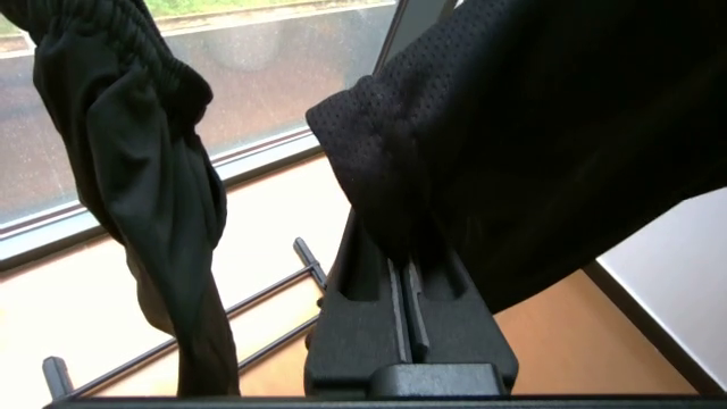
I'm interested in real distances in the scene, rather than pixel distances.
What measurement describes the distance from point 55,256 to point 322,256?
0.830 metres

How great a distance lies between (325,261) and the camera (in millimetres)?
1352

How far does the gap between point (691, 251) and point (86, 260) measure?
2004 mm

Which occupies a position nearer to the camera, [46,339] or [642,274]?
[46,339]

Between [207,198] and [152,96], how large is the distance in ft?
0.208

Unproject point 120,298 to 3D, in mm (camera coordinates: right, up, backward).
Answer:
(-723, -286, -1108)

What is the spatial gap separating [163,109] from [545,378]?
4.912ft

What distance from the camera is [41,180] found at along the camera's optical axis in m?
1.017

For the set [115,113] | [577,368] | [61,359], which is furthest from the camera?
[577,368]

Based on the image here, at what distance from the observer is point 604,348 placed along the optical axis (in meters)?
1.434

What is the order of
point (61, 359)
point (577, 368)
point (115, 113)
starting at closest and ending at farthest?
point (115, 113), point (61, 359), point (577, 368)

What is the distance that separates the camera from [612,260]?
150.7cm

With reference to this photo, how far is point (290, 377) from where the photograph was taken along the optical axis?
3.653 ft

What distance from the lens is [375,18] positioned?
134.0 centimetres

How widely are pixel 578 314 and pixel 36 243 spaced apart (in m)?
1.909

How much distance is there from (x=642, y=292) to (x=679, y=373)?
0.345 m

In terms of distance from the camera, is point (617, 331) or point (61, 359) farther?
point (617, 331)

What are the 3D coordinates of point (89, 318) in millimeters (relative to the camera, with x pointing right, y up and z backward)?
(-781, -332, -1056)

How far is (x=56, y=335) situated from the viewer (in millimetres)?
1013

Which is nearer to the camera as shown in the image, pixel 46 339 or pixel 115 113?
pixel 115 113

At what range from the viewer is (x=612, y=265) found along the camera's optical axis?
1.512m

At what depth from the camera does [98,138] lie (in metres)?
0.161

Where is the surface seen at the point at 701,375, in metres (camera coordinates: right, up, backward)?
(1.257, -0.636, -1.358)
